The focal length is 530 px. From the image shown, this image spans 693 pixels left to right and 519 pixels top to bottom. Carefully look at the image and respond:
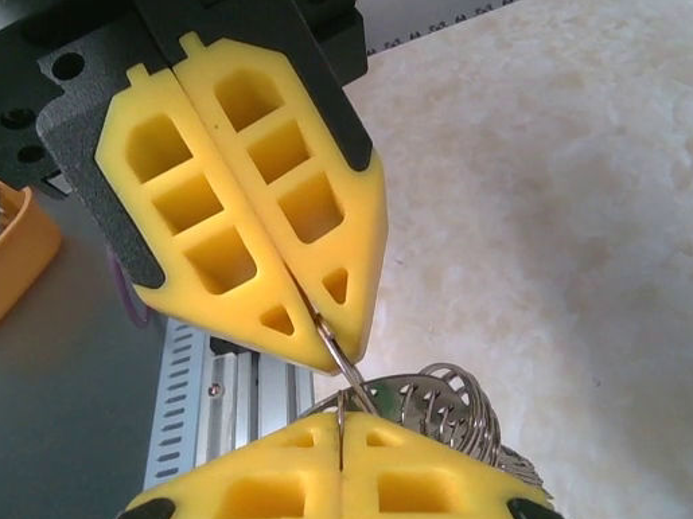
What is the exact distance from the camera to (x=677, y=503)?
0.864ft

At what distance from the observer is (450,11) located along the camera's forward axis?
2.105ft

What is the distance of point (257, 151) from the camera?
0.097 meters

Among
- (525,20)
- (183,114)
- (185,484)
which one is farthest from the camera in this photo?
(525,20)

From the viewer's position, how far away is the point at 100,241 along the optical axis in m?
0.560

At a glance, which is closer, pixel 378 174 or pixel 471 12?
pixel 378 174

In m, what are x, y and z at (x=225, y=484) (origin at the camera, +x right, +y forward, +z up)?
(-0.016, 0.069, -0.029)

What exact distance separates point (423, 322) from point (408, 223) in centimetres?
9.4

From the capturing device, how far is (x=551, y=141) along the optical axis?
43.2 cm

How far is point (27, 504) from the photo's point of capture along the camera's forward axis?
39.1 centimetres

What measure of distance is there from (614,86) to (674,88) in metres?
0.045

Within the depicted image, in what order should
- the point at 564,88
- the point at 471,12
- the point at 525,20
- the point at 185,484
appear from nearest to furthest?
the point at 185,484 < the point at 564,88 < the point at 525,20 < the point at 471,12

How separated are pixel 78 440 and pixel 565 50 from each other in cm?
54.4

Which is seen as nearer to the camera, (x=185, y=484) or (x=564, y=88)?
(x=185, y=484)

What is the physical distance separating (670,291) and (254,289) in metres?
0.316

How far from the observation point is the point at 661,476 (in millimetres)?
272

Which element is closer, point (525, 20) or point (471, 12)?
point (525, 20)

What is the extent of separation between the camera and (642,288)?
333 millimetres

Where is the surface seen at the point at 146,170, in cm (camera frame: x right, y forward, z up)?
(-3.7, 9.7, 1.7)

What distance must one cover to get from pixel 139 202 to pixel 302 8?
0.071m

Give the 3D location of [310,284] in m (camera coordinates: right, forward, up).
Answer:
(-0.007, 0.096, -0.004)

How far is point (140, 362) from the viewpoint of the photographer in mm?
439

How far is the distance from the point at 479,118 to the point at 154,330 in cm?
34.4
